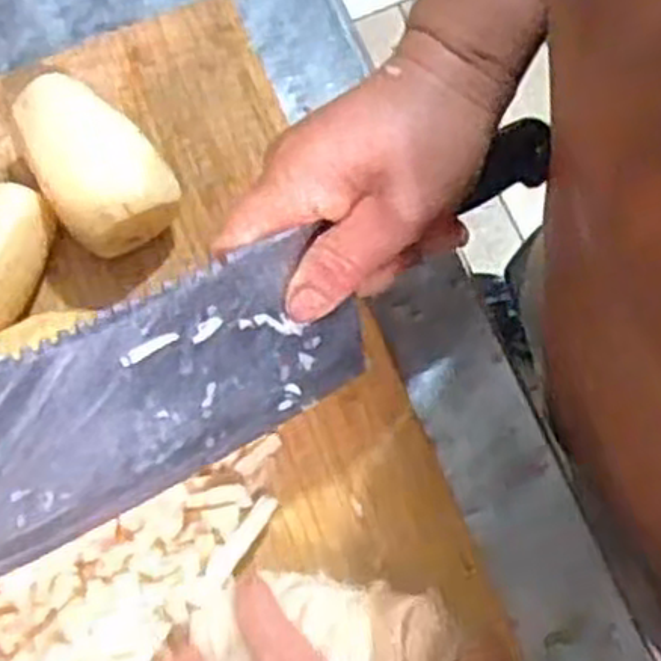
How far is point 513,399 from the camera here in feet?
1.643

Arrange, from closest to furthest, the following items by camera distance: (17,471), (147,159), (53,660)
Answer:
(17,471)
(53,660)
(147,159)

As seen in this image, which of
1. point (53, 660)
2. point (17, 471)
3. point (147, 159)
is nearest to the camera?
point (17, 471)

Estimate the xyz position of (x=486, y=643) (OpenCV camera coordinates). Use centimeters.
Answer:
(7.1, 14.0, 46.8)

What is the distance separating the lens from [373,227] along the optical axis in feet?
1.220

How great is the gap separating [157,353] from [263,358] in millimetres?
47

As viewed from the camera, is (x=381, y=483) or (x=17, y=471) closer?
(x=17, y=471)

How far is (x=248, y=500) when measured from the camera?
0.458 m

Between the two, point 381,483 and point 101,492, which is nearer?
point 101,492

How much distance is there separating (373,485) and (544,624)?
0.102m

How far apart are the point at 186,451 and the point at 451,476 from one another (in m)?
0.150

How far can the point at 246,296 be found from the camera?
38.1 cm

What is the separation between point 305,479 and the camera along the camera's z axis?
1.563 feet

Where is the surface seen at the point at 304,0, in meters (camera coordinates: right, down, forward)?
(-0.015, -0.186, 0.563)

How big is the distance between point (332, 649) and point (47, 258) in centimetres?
22.4

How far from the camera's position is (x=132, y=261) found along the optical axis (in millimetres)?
506

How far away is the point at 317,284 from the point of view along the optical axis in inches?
15.12

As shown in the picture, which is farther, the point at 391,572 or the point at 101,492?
the point at 391,572

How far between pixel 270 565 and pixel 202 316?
0.478 ft

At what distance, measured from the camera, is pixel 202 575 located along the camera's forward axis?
1.454 feet

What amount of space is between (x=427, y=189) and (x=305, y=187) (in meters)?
0.045

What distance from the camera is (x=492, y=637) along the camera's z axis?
0.469 metres

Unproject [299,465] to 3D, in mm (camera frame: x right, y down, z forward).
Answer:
(-13, 61, 479)
